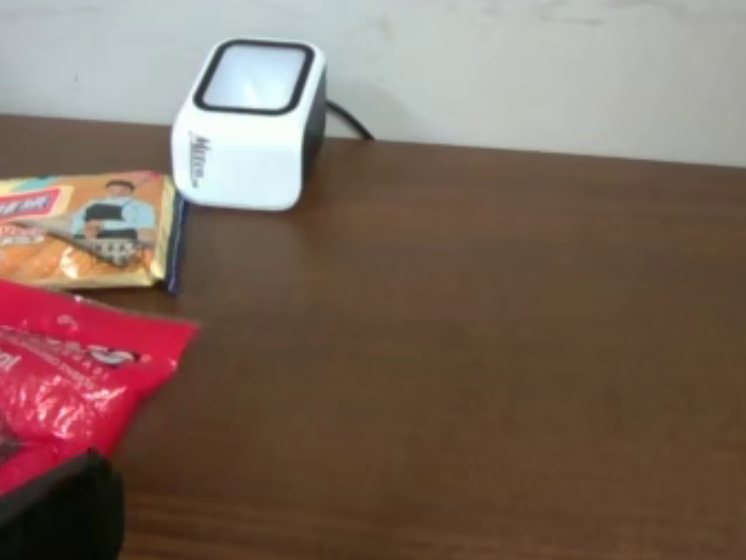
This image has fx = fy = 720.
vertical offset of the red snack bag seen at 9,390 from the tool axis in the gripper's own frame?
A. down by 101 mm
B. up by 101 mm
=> A
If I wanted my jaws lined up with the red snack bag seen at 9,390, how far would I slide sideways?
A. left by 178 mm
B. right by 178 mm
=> A
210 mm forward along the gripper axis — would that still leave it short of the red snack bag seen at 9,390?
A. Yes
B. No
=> B
